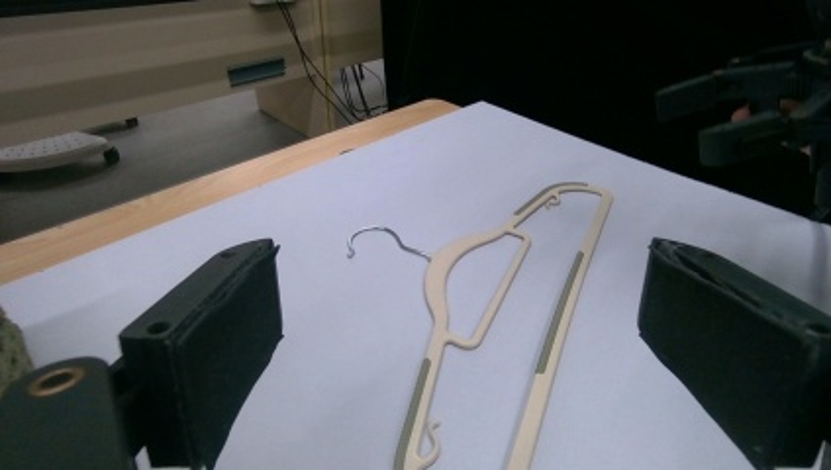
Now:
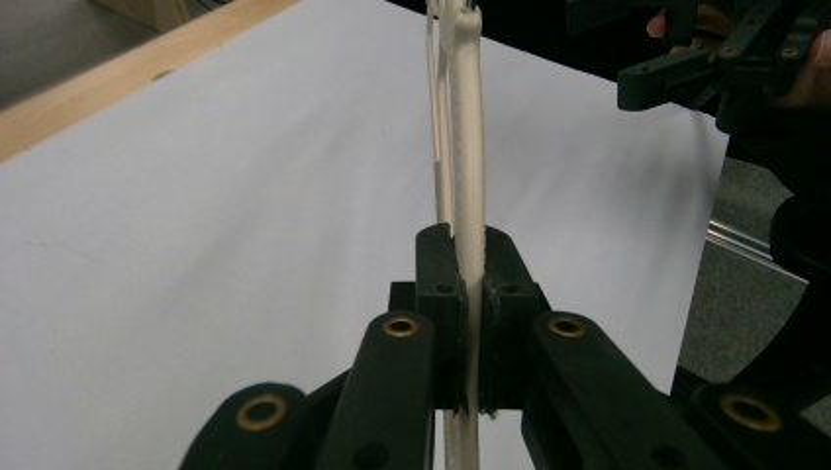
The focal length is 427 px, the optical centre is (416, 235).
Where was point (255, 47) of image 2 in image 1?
[419, 139]
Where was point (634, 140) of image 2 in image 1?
[754, 239]
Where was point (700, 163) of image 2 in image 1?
[830, 267]
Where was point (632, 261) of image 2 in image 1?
hidden
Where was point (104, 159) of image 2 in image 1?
[308, 198]
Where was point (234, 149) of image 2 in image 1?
[402, 204]
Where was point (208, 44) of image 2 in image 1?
[380, 134]
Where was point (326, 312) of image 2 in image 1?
[474, 328]
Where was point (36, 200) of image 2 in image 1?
[262, 218]
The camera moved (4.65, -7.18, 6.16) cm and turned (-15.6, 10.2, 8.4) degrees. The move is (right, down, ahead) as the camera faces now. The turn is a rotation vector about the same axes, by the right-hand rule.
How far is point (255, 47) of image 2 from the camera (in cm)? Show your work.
In image 1: (419, 139)
Lens distortion: small
With the camera's turn undone = (419, 139) rotated by (15.6, -10.2, -8.4) degrees = (313, 9)
Parallax in x = 313 − 255 = 58 px
Pixels from centre = 313 − 416 = -103 px
Depth = (focal length × move right − pixels from centre × move ahead) / parallax = (427 × 4.65 − (-103) × 6.16) / 58 = (1985.55 − (-634.48)) / 58 = 2620.03 / 58 = 45.2 cm
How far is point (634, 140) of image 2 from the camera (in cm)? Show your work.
In image 1: (754, 239)
Lens distortion: small
With the camera's turn undone = (754, 239) rotated by (15.6, -10.2, -8.4) degrees = (646, 85)
Parallax in y = 85 − 140 = -55 px
Pixels from centre = 85 − 235 = -150 px
Depth = (focal length × move down − pixels from centre × move ahead) / parallax = (427 × (-7.18) − (-150) × 6.16) / (-55) = (-3065.86 − (-924)) / (-55) = -2141.86 / (-55) = 38.9 cm
